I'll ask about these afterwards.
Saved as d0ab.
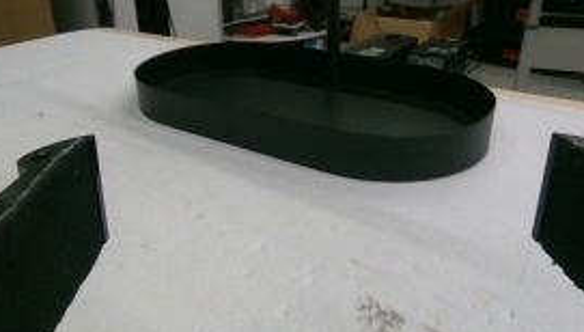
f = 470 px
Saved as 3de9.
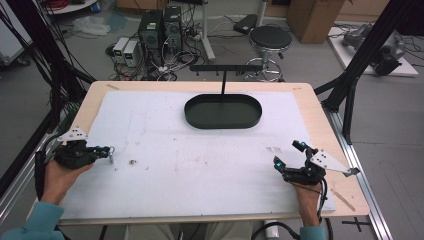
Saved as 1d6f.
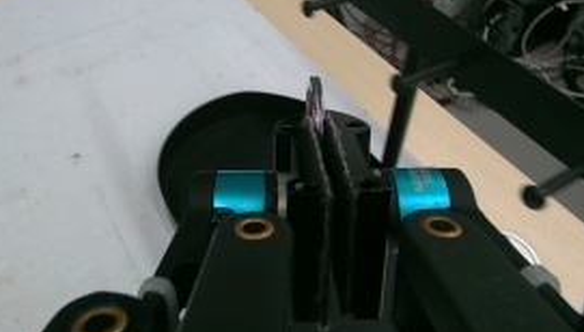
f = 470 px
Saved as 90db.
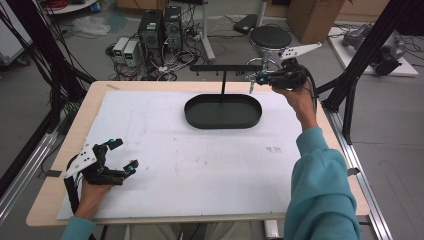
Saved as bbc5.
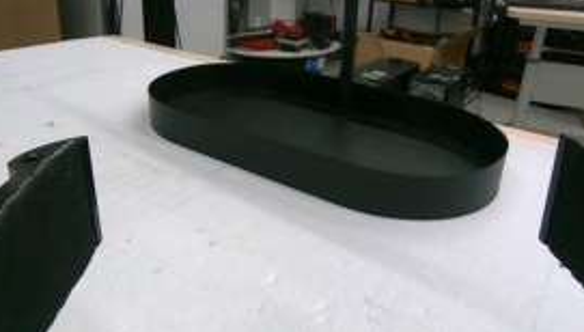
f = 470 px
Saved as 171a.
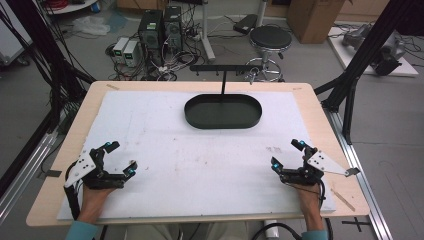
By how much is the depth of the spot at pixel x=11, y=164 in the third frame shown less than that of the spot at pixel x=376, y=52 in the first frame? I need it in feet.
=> 4.4ft
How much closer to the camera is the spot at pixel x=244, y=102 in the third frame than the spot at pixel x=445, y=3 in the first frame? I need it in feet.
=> 8.6ft
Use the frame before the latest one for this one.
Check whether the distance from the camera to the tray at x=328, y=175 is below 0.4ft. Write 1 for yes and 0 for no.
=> 0
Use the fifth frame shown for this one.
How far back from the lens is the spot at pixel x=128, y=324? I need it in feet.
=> 0.6ft
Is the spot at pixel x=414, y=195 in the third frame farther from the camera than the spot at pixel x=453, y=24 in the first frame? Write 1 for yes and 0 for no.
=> 0
